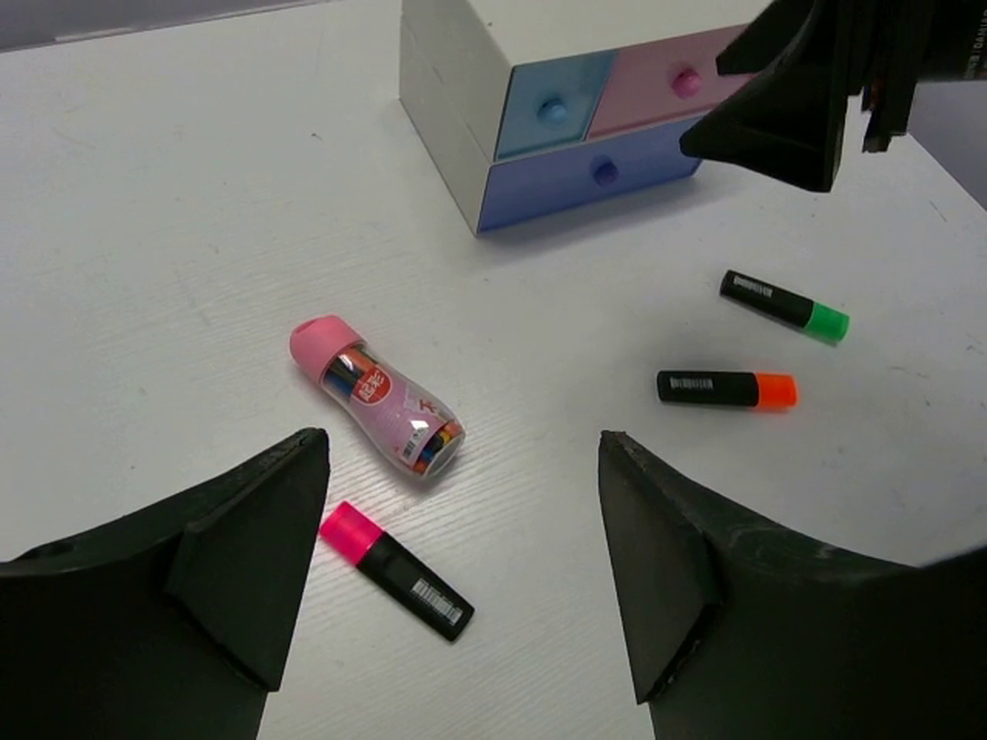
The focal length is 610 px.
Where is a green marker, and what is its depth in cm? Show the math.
Position in the image: (784, 306)
Opposite edges: (722, 279), (845, 332)
Size in pixels = sqrt((845 - 722)^2 + (332 - 279)^2) = 134 px
Real size: about 10.8 cm
Distance from the camera = focal length * real size / size in pixels = 610 * 10.8 / 134 = 49.2 cm
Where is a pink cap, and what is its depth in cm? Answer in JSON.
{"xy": [324, 347], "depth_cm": 39.0}
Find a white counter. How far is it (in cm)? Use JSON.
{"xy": [185, 232], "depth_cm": 45.6}
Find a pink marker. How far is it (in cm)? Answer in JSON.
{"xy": [395, 568], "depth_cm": 35.9}
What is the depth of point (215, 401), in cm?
40.3
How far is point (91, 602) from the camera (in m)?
0.06
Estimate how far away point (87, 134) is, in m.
0.48
